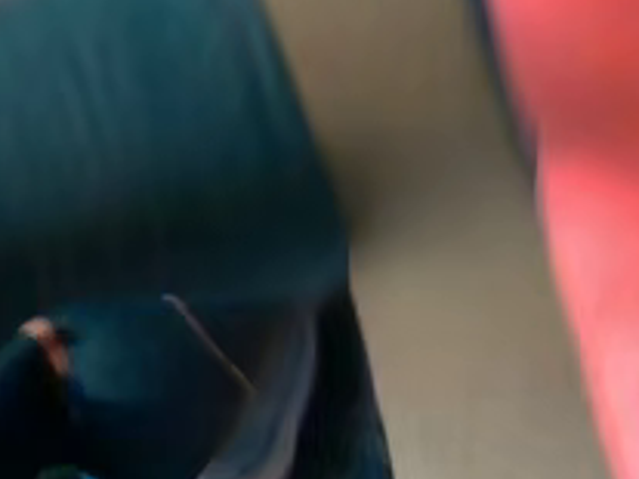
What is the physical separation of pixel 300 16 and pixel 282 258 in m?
0.106

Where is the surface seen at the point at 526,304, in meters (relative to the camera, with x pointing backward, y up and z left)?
(-0.388, -0.024, -0.075)

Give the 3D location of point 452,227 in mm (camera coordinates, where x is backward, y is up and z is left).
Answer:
(-400, 5, -49)

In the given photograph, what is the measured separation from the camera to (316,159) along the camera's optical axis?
1.363 ft

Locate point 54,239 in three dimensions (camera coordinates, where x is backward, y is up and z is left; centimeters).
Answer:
(-42.6, 0.0, 11.6)

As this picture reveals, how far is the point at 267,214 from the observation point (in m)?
0.413

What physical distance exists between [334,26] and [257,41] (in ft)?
0.110

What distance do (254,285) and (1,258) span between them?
0.382 ft

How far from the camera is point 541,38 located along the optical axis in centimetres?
38.7

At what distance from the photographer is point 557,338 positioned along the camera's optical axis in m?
0.383

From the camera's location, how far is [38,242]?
42.8 centimetres

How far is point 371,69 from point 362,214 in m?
0.062

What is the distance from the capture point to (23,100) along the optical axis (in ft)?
1.464

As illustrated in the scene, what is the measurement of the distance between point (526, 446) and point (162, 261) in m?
0.160

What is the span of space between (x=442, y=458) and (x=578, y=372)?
0.058 meters

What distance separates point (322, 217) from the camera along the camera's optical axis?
0.409 m

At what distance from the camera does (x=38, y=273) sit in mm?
424

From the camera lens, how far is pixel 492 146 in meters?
0.405
